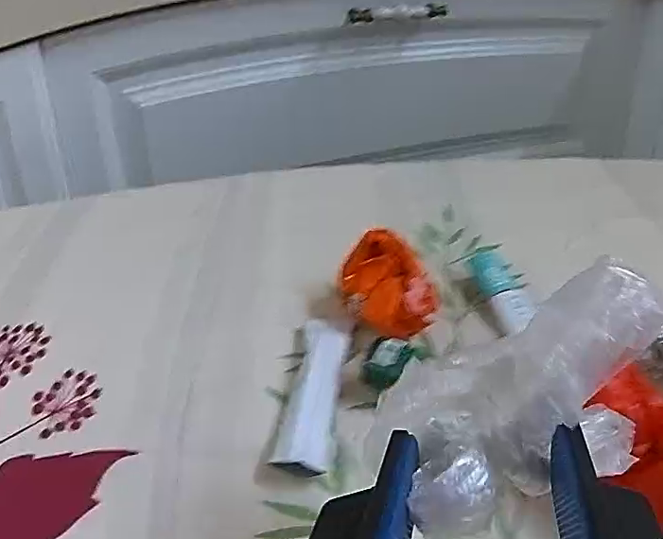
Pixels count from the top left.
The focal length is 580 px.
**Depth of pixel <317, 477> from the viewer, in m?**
Somewhere near 0.213 meters.

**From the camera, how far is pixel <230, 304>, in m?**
Maybe 0.309 meters.

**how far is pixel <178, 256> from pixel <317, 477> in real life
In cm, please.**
Approximately 18.8 centimeters.

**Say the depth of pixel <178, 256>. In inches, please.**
Approximately 13.9 inches.

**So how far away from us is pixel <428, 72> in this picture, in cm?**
67.7 centimeters.

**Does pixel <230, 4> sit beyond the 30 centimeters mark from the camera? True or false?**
true

